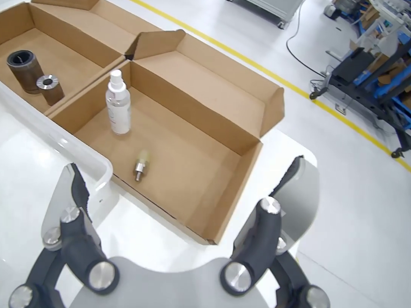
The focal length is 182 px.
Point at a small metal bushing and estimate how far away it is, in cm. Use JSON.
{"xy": [49, 90], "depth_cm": 32.9}
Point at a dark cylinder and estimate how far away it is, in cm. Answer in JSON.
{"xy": [23, 72], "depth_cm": 32.3}
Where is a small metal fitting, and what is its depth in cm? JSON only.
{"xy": [140, 165], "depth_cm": 32.6}
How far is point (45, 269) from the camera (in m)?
0.073
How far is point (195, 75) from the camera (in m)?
0.445
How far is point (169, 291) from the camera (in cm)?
5.4
